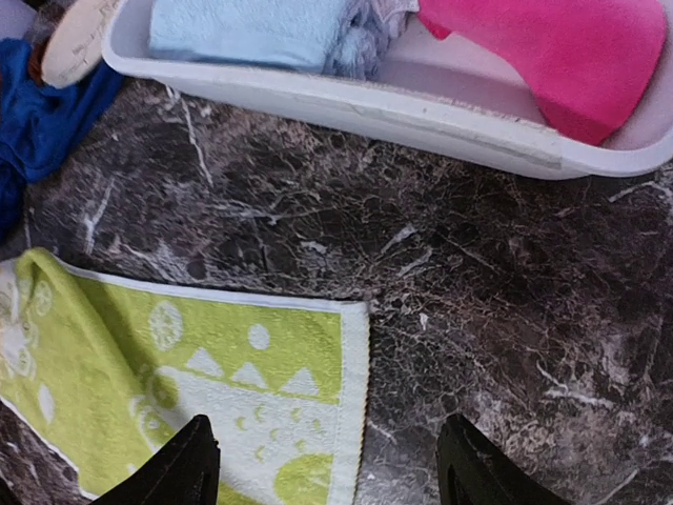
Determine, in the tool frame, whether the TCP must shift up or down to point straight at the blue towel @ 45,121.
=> For pointing at the blue towel @ 45,121, the required vertical shift in gripper coordinates is up.
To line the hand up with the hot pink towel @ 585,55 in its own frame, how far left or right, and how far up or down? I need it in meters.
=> You'd move 0.132 meters to the right and 0.122 meters up.
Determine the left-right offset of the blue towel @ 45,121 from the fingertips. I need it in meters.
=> 0.296 meters to the left or so.
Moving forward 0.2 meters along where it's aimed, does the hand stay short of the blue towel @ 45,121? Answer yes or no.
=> Yes
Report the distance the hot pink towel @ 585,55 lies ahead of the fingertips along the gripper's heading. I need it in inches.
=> Around 4.0 inches forward.
